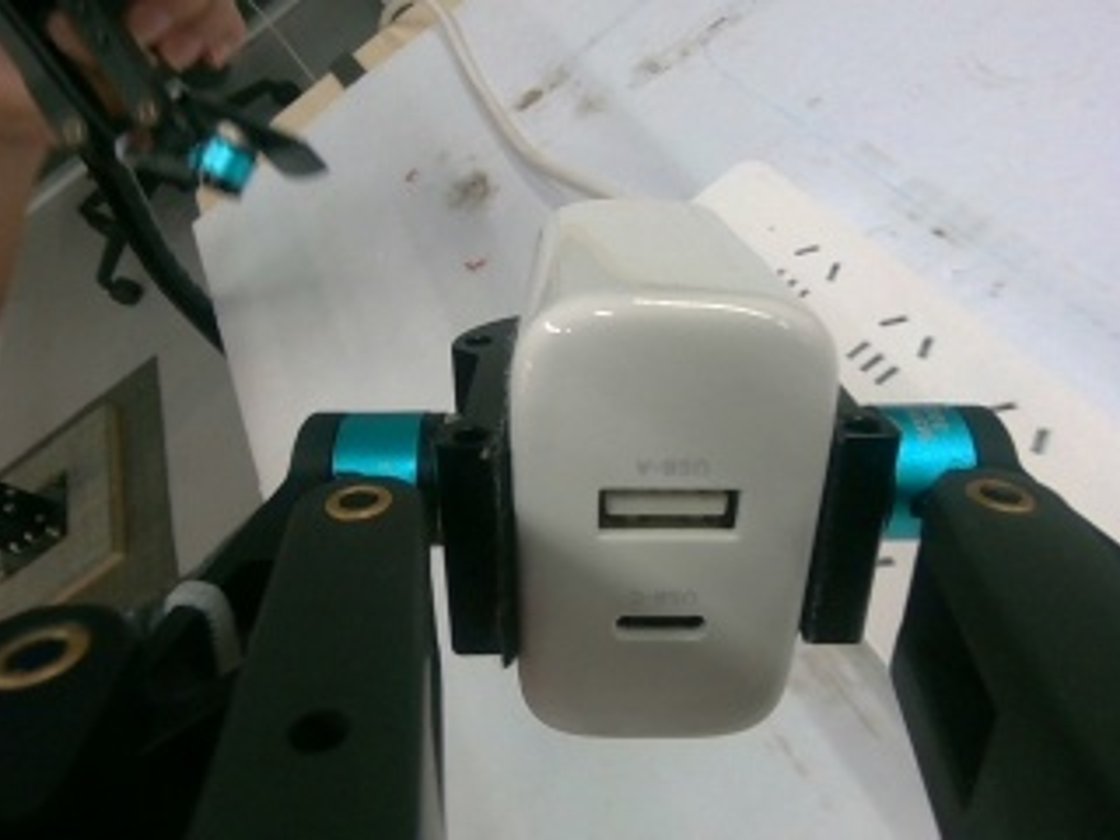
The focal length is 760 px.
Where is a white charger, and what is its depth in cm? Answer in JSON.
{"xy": [673, 358], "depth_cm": 7.6}
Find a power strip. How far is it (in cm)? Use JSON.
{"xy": [922, 355], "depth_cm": 22.6}
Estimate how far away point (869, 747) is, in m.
0.21
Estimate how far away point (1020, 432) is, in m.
0.20
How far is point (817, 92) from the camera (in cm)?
33.3
